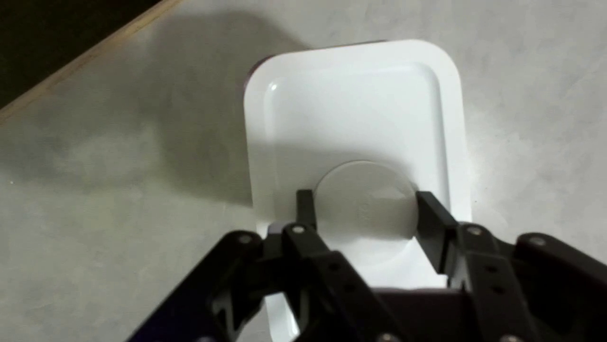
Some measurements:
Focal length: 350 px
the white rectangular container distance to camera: 17.2 cm
